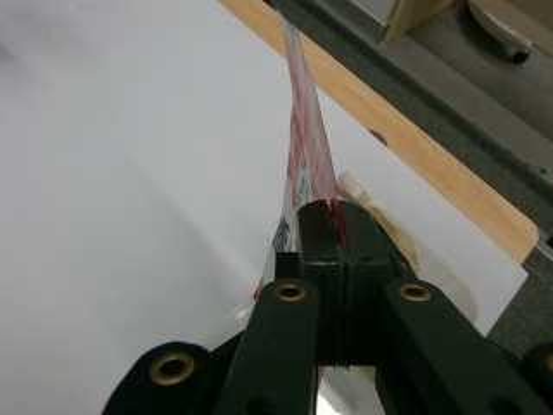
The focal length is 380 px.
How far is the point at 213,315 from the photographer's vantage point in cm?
36.5

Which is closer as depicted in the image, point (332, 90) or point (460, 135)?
point (332, 90)

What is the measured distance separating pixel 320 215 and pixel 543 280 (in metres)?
1.342

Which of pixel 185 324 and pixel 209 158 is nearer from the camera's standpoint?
pixel 185 324

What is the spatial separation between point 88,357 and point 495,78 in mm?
1790

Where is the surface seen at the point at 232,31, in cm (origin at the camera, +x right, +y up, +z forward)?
(-6.6, 26.5, 56.9)

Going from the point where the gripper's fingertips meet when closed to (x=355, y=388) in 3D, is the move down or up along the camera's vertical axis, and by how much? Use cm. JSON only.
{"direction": "down", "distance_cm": 15.8}

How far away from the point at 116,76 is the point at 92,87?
3.3cm

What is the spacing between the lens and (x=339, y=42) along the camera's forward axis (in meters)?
1.557

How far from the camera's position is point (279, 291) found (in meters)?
0.072

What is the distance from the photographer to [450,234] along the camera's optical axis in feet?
1.450

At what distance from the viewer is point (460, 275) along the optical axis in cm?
41.7

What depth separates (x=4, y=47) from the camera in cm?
49.9

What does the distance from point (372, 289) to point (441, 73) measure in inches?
67.24

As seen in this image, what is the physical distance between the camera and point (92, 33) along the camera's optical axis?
53.1 centimetres

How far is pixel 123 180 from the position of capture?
1.394 ft

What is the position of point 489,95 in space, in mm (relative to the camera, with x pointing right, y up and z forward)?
(884, 462, 1501)

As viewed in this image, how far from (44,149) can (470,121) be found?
1444 mm

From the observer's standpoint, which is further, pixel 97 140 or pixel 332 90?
pixel 332 90

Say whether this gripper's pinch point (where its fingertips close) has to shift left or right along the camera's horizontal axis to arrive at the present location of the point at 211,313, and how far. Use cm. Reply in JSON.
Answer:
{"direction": "left", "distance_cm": 7.7}

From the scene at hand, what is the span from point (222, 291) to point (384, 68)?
4.594 feet

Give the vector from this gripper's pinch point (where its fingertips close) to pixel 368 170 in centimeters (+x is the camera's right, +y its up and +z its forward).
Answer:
(10.3, 5.4, 36.0)

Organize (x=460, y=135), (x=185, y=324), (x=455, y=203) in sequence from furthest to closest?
(x=460, y=135) > (x=455, y=203) > (x=185, y=324)

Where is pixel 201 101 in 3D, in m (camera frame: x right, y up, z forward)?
(-0.097, 0.139, 0.495)

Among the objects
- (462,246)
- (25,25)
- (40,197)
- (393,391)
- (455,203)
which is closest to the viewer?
(393,391)

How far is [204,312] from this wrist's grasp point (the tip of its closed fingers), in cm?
28.3

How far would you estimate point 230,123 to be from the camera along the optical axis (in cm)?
48.2
